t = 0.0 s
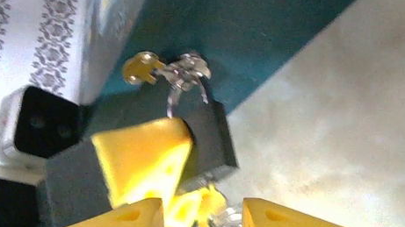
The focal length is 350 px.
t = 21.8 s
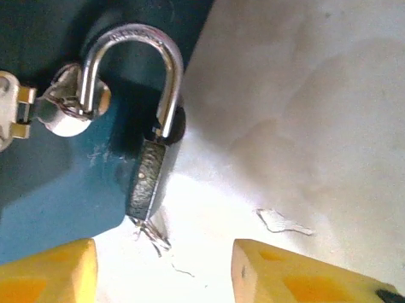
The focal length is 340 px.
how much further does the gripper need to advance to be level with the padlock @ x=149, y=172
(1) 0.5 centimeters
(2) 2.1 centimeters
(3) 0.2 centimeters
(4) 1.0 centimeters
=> (2)
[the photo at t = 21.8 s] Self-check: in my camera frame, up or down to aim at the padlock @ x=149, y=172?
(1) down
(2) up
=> (2)
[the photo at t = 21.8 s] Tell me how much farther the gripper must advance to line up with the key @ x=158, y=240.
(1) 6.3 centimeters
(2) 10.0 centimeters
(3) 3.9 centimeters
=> (3)
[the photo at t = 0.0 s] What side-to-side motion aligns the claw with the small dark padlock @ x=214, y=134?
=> 0.5 centimeters right
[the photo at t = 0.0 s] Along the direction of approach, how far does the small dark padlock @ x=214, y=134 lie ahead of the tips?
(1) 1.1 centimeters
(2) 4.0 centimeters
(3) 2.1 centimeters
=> (2)
